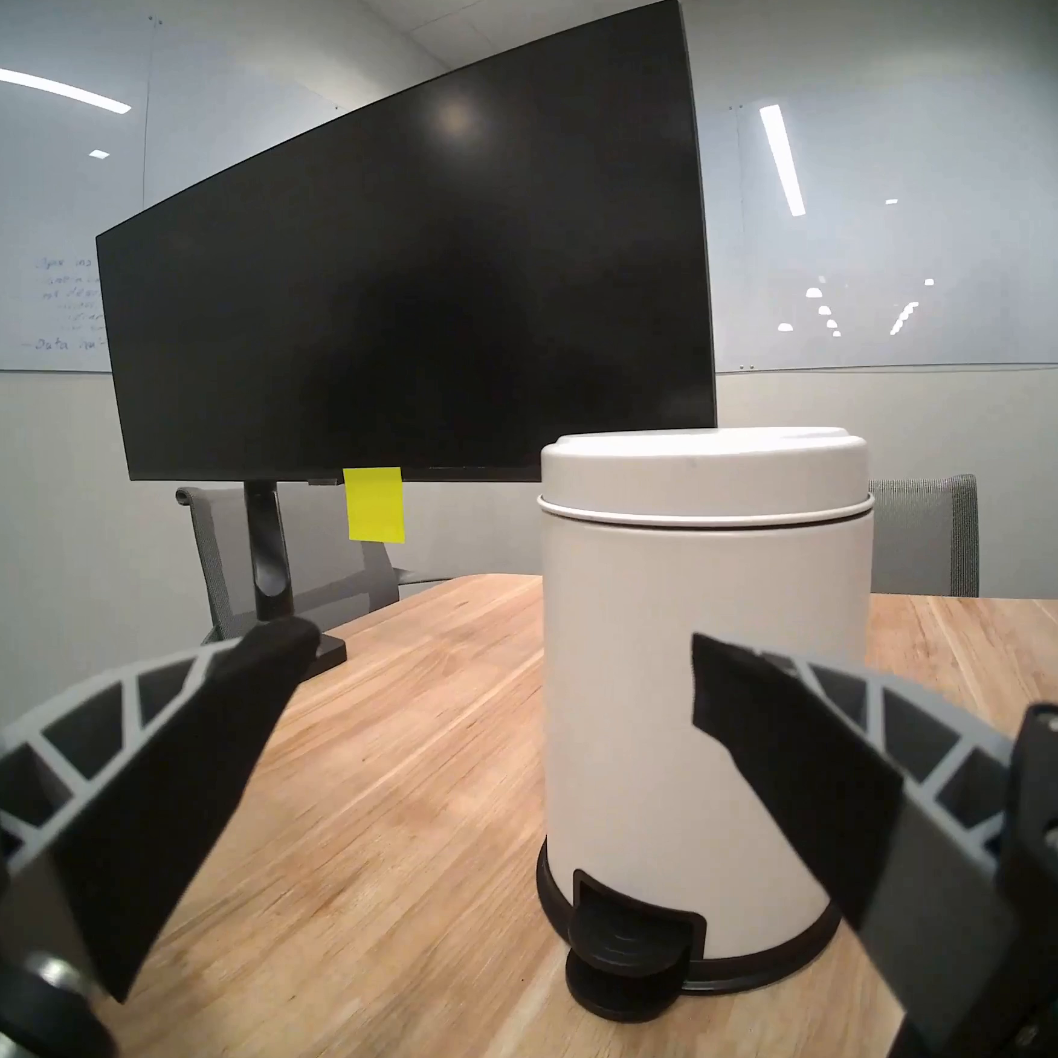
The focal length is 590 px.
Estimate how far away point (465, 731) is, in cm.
53.0
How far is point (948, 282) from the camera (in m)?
2.14
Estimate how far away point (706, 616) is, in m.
0.24
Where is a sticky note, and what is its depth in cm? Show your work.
Location: (375, 492)
Edges: (372, 468), (376, 541)
Size in pixels = sqrt((376 - 372)**2 + (541 - 468)**2) = 73 px
True size ~ 7.5 cm
Depth = focal length * true size / size in pixels = 590 * 7.5 / 73 = 60.6 cm
